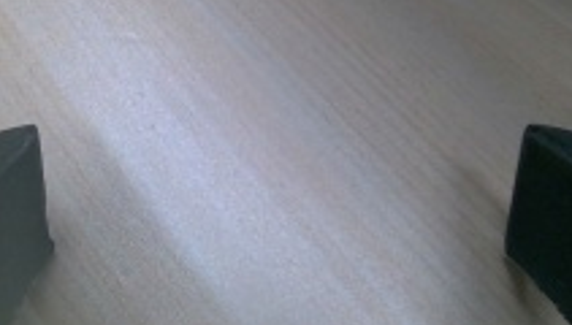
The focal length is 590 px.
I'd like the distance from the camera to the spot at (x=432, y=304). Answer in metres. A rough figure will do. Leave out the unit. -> 0.10
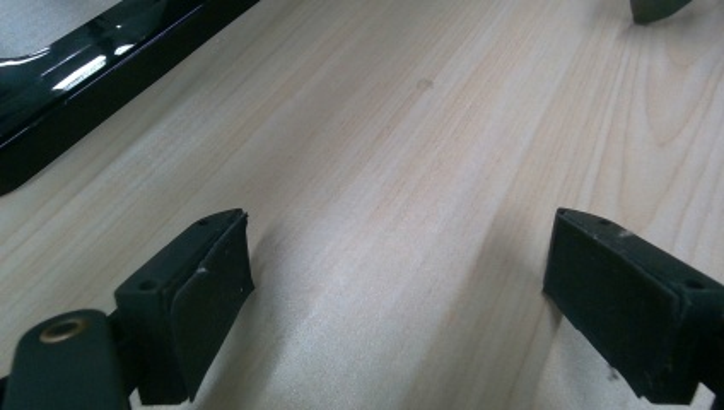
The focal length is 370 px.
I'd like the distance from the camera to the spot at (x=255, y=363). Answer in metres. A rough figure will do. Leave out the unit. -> 0.09
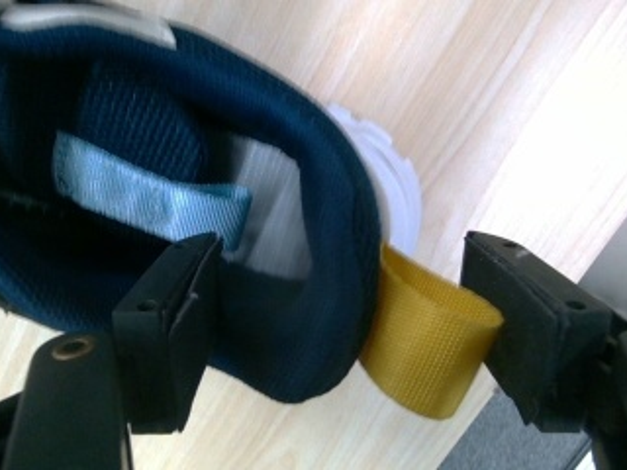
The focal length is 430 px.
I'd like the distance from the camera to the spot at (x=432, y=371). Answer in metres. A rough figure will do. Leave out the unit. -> 0.08
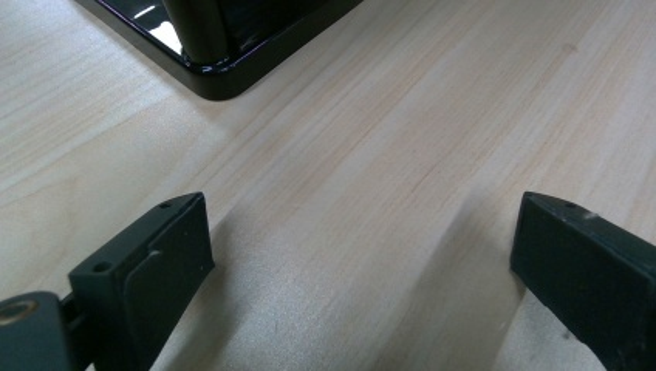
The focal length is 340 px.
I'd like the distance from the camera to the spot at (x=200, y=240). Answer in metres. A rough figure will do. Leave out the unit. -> 0.08
